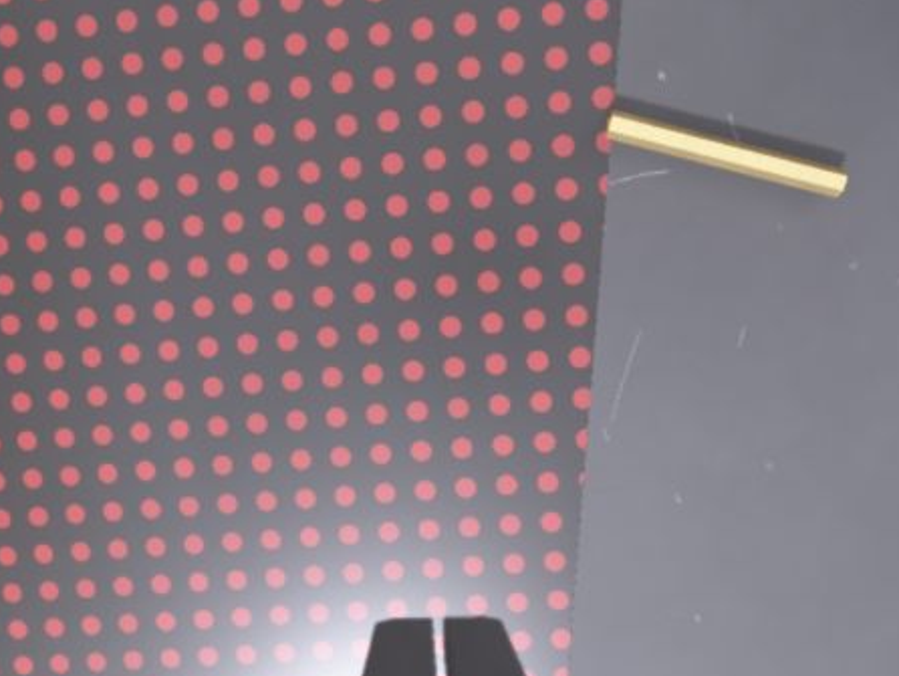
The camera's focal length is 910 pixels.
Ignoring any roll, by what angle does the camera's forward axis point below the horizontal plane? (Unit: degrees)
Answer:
approx. 80 degrees
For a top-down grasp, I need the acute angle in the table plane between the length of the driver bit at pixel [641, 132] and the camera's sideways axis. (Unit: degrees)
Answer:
approx. 15 degrees
